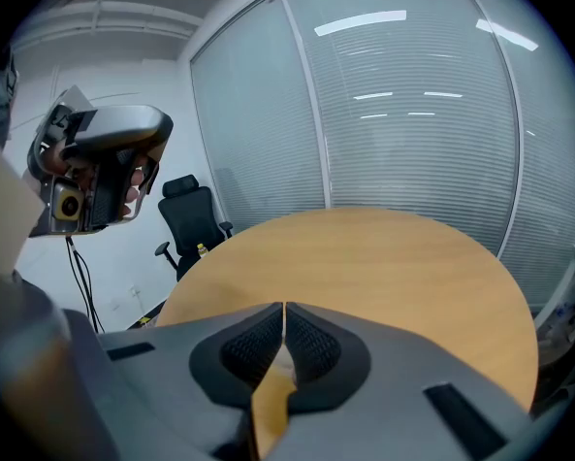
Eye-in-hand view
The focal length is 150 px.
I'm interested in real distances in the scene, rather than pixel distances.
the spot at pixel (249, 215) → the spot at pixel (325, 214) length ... 743 mm
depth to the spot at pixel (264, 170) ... 977 mm
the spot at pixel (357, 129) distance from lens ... 604 mm
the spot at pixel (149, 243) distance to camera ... 1050 mm
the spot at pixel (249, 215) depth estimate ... 1261 mm
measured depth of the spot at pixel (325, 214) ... 742 mm
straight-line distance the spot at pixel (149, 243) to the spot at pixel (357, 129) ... 1799 mm
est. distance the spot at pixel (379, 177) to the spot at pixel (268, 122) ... 735 mm
